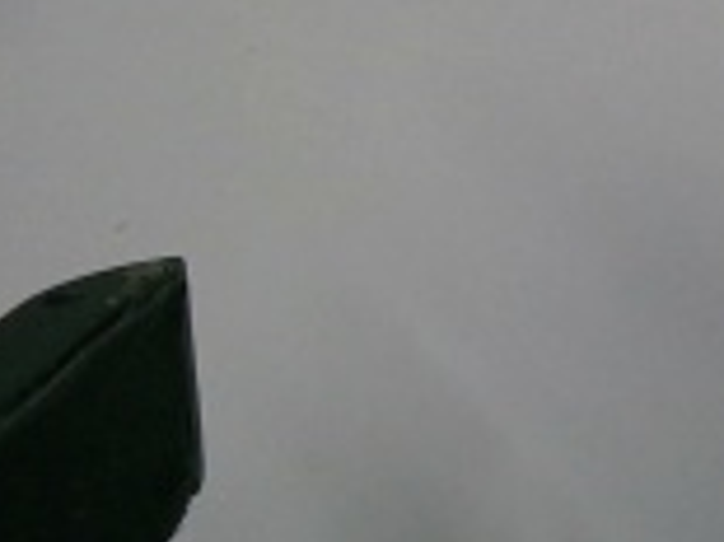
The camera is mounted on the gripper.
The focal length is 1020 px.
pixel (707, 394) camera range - 5.5 in
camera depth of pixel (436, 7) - 8.1 in
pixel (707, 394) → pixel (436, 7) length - 4.0 in
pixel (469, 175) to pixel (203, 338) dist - 2.0 in
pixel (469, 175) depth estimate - 6.9 in
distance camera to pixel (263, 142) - 7.6 in
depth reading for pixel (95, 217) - 7.6 in
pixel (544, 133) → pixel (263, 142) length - 2.0 in
